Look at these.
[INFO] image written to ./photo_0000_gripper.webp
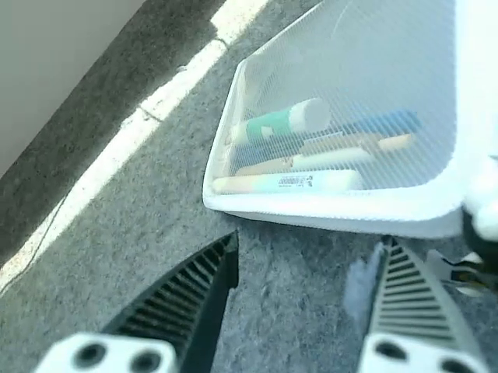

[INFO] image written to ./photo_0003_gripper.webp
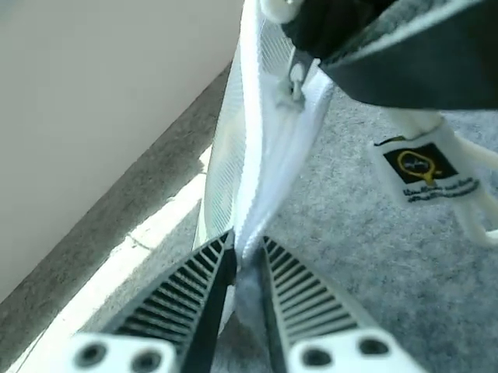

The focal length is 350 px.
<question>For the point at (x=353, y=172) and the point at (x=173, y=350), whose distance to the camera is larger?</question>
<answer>point at (x=353, y=172)</answer>
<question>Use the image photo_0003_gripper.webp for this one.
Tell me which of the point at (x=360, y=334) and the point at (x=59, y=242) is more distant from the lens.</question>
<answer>point at (x=59, y=242)</answer>
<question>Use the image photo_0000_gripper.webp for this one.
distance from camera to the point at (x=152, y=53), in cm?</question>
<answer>36.6</answer>
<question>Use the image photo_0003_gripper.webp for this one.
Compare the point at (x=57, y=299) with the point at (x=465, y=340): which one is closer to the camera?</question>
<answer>point at (x=465, y=340)</answer>
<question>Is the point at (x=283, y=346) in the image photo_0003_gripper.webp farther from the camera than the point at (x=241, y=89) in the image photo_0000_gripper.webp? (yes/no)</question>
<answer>no</answer>
